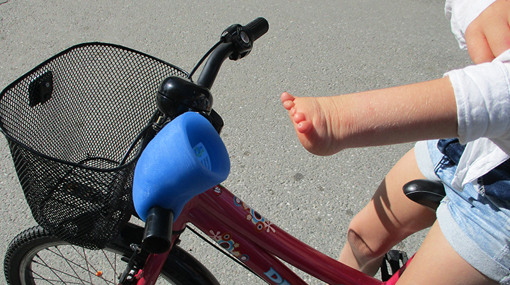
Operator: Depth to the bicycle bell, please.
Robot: 617 millimetres.
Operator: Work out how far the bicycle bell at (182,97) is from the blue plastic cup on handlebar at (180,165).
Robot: 111 millimetres.
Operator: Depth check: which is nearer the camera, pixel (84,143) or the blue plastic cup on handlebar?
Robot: The blue plastic cup on handlebar.
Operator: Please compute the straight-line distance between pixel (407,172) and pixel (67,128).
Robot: 533 millimetres.
